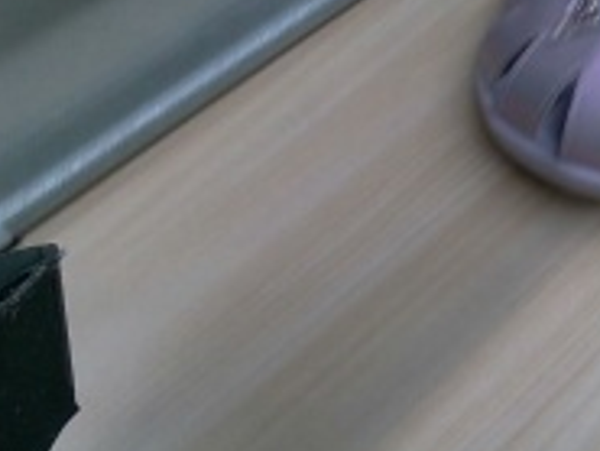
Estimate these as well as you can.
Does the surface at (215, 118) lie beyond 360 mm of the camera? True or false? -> False
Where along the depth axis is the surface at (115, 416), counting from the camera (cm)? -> The depth is 17.4 cm.
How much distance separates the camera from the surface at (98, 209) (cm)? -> 20.7 cm from the camera.
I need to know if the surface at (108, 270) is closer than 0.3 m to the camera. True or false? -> True
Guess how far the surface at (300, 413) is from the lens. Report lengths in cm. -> About 17.0 cm from the camera.
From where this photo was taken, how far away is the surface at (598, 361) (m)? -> Close to 0.168 m.
